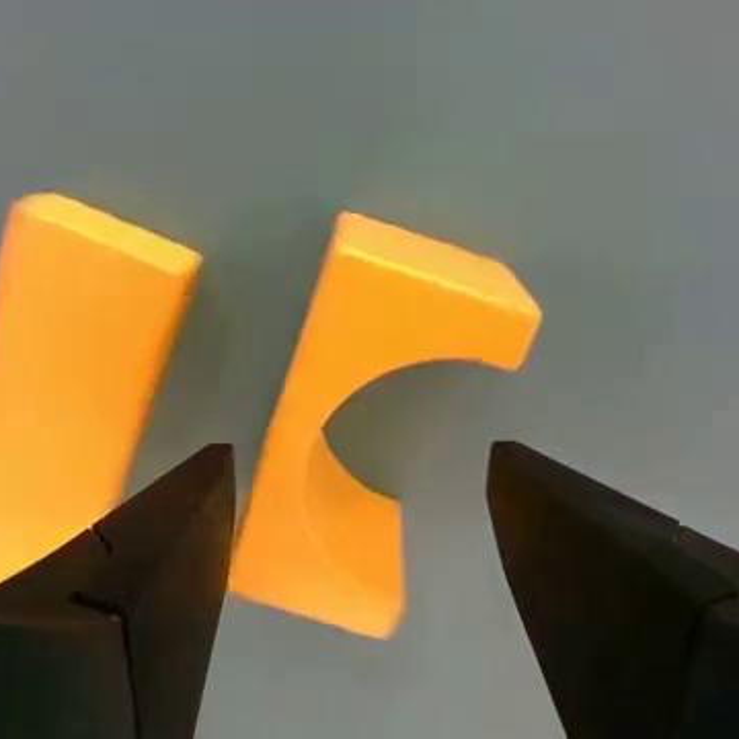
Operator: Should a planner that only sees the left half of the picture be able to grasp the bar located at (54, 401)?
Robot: Yes.
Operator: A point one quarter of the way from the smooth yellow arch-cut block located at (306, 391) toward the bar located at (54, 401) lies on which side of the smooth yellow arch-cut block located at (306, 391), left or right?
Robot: Left.
